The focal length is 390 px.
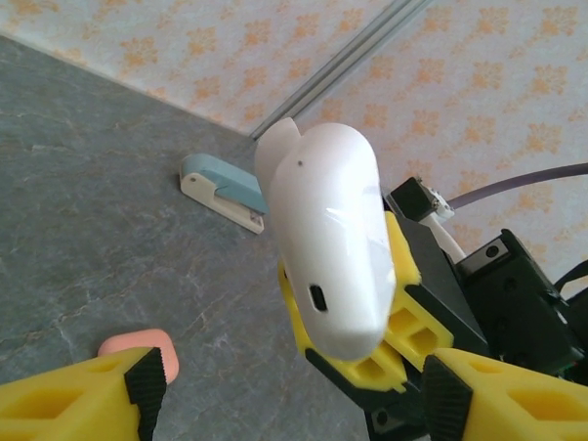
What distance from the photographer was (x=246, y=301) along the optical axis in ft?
1.474

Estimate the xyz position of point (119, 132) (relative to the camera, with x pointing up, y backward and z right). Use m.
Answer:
(0.104, -0.451, -0.207)

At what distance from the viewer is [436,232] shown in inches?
8.29

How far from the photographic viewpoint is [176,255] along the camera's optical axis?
0.401 meters

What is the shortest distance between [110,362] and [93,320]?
23.5cm

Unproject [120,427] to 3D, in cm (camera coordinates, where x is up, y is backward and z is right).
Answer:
(-4.2, -7.7, -3.5)

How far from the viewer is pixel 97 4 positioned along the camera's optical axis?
17.80 inches

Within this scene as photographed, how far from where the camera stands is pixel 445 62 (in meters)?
0.691

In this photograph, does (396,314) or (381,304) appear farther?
(396,314)

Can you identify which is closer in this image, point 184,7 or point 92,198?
point 92,198

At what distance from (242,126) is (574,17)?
1.954ft

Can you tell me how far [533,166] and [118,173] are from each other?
613 millimetres

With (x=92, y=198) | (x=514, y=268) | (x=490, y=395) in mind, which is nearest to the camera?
(x=490, y=395)

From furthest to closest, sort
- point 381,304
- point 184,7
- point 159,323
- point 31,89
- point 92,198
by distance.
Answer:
1. point 184,7
2. point 31,89
3. point 92,198
4. point 159,323
5. point 381,304

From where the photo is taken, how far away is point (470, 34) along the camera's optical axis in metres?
0.674

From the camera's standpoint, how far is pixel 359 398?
14.9 centimetres

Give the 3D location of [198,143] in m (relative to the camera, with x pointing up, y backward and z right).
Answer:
(0.119, -0.594, -0.148)

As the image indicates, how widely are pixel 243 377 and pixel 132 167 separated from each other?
0.259 meters

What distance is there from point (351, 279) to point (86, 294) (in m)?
0.266

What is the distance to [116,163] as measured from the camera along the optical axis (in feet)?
1.356

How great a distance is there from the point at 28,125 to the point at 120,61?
0.746 ft

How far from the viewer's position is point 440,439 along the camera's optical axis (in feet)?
0.273
